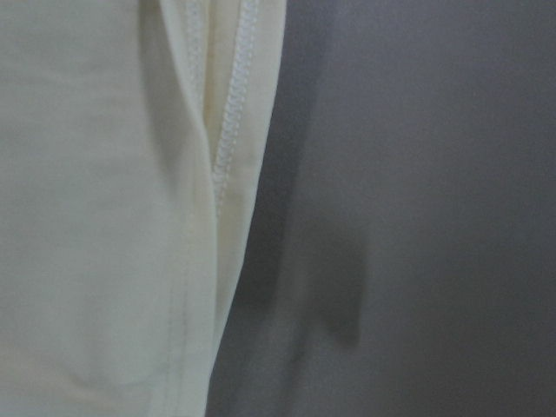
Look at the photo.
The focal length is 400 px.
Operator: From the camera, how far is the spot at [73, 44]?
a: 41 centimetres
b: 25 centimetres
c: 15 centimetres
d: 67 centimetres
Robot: c
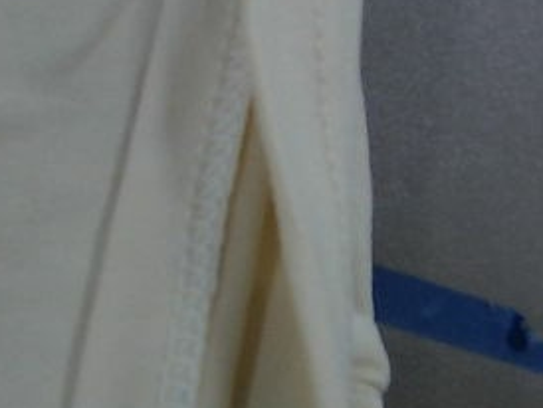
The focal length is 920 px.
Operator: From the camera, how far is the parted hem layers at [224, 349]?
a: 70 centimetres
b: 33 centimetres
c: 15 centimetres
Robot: c
